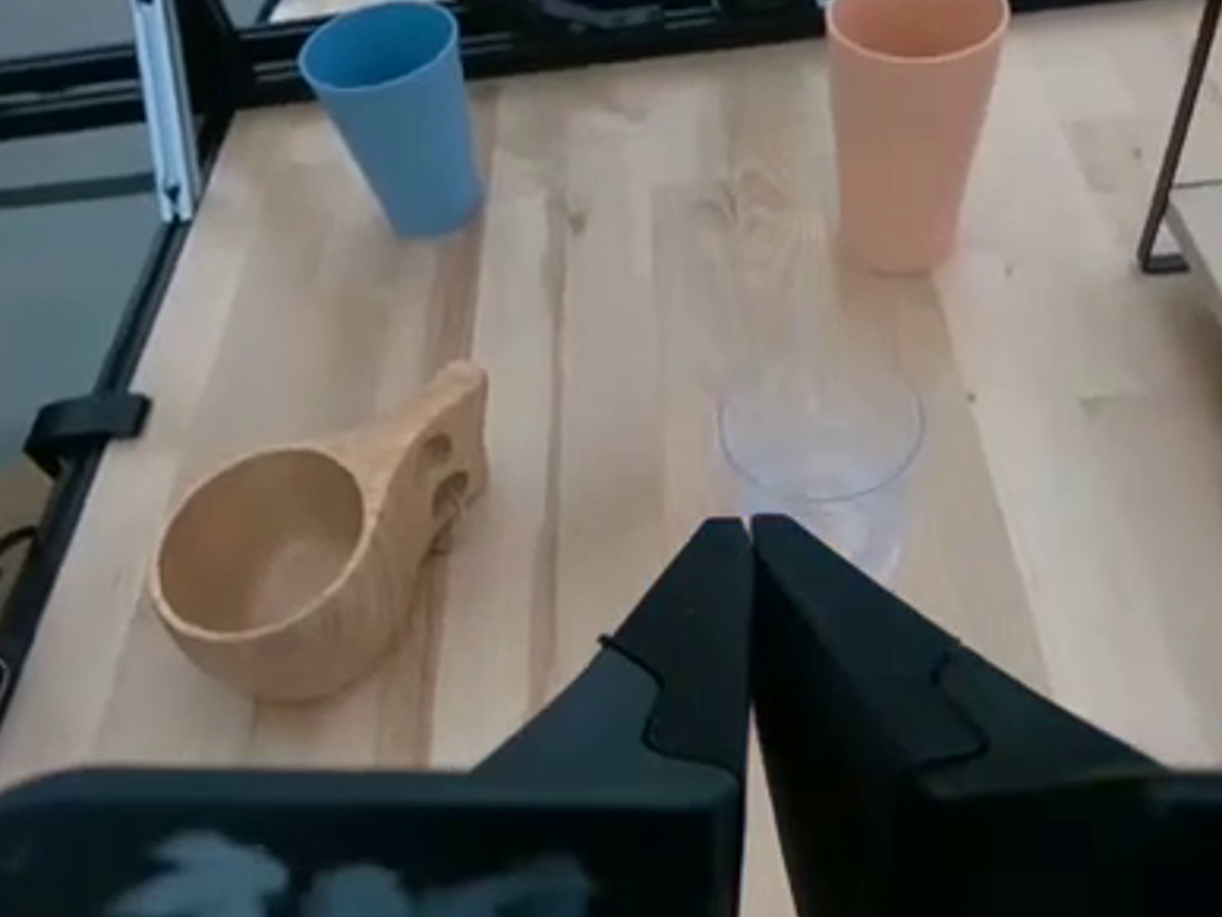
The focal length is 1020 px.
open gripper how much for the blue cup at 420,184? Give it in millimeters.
~65 mm

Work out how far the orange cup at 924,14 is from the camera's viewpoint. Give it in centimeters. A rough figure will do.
~45 cm

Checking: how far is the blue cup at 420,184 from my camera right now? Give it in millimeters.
~545 mm

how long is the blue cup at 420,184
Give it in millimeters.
~122 mm

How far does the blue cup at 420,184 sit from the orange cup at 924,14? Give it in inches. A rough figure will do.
~11 in

